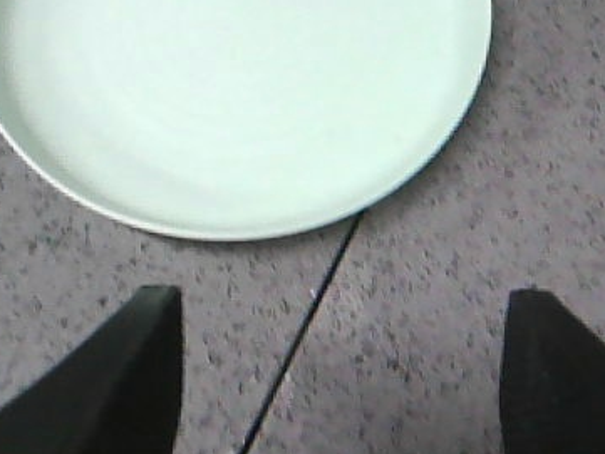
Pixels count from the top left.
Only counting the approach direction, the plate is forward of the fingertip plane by 21 cm.
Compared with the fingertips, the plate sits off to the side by 4 cm to the left.
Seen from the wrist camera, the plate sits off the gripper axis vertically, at 1 cm up.
